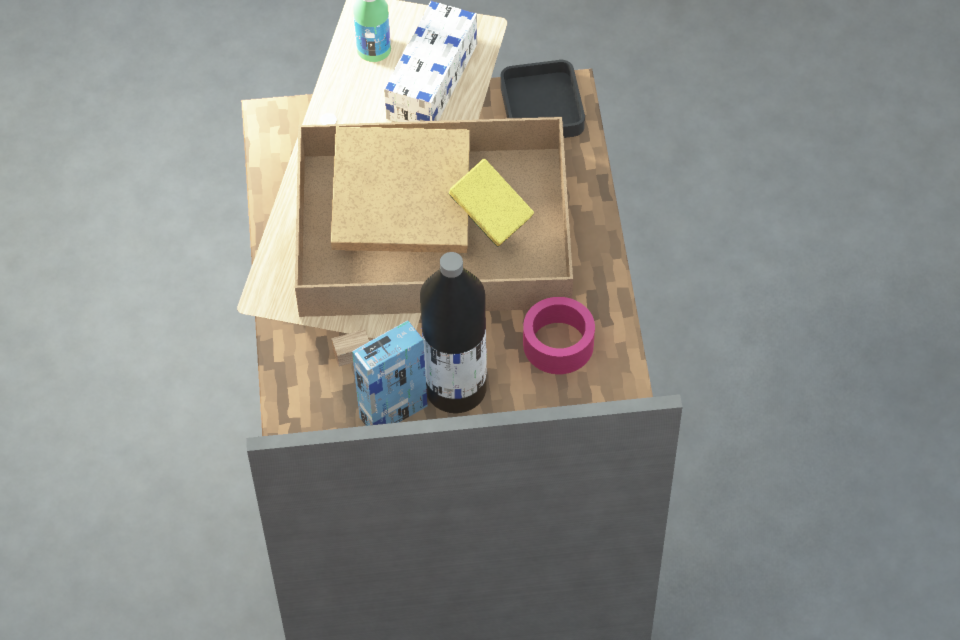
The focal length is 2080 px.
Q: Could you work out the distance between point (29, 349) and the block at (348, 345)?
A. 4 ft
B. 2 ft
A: A
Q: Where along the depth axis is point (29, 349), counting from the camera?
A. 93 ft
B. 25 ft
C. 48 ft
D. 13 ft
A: D
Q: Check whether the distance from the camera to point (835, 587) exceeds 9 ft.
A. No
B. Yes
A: B
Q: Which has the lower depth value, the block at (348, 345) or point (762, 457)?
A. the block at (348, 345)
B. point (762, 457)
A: A
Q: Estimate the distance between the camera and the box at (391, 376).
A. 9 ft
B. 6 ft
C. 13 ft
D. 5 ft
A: A
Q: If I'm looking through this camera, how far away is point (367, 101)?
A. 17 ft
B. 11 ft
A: B
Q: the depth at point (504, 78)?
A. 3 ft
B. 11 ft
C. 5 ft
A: B
